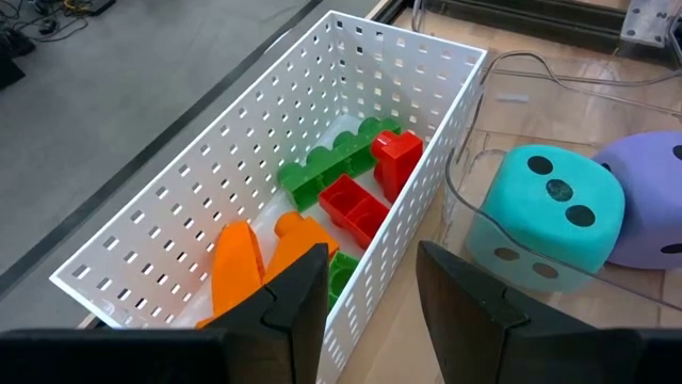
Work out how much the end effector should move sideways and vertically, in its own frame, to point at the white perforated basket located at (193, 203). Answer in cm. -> 11.8 cm left, 3.4 cm down
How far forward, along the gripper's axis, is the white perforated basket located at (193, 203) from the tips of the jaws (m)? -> around 0.133 m
